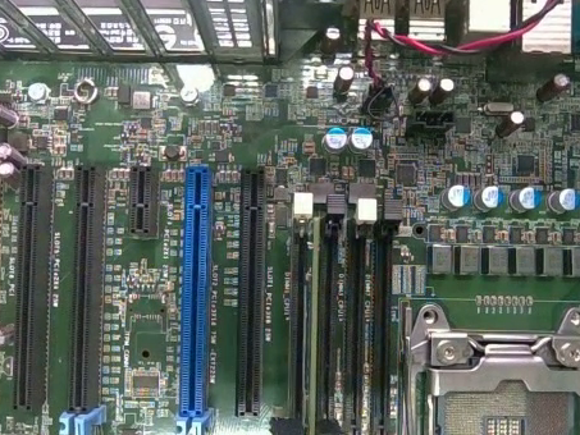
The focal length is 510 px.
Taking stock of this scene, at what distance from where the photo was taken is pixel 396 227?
0.18m

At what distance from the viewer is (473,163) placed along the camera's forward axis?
7.67 inches

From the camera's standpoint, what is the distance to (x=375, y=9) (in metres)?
0.18

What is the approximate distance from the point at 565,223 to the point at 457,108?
60 millimetres

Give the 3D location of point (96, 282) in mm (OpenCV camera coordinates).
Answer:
(-73, 24, 187)

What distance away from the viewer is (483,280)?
7.47 inches

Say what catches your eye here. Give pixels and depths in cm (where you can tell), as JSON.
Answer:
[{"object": "ram", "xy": [315, 320]}, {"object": "large green motherboard", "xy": [149, 115], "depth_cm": 19.5}, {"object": "silver-framed cpu socket", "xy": [514, 410], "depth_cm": 18.3}]

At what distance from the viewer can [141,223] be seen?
18.9cm

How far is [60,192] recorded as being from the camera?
0.19 meters

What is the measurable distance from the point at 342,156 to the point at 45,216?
4.51 inches

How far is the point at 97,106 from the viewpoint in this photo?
0.20m

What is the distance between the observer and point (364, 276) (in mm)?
188

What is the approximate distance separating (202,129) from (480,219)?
0.11m

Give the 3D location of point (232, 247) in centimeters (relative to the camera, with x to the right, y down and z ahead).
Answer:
(-2.2, 1.1, 19.0)

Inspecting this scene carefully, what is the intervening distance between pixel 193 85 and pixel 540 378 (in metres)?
0.17

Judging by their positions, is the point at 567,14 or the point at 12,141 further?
the point at 12,141
